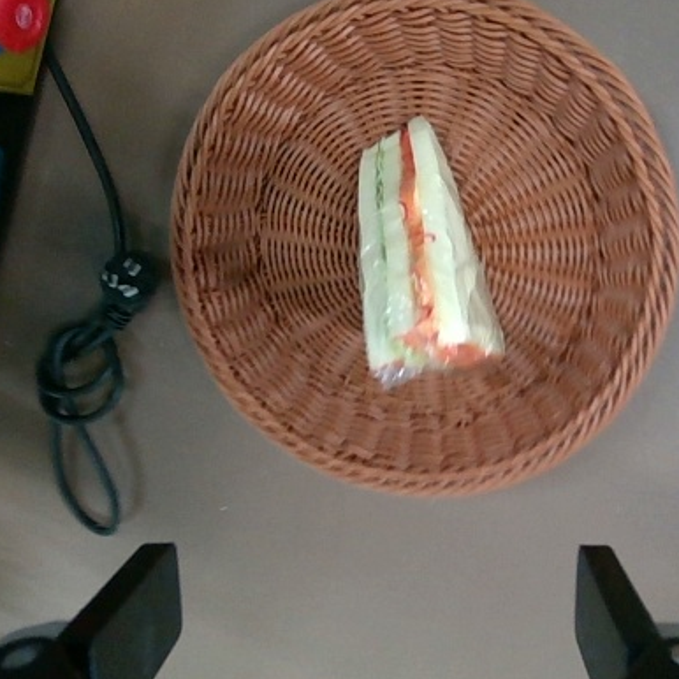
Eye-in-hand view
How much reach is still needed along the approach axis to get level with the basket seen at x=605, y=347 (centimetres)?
23.9 centimetres

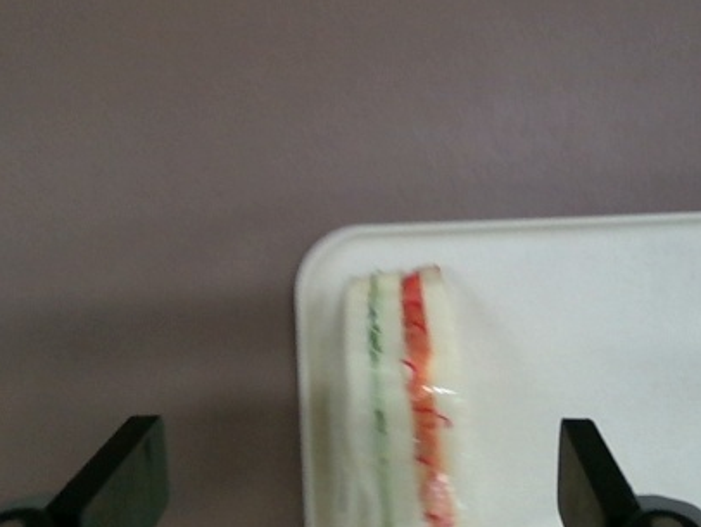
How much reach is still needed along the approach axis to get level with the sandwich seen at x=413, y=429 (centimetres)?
11.3 centimetres

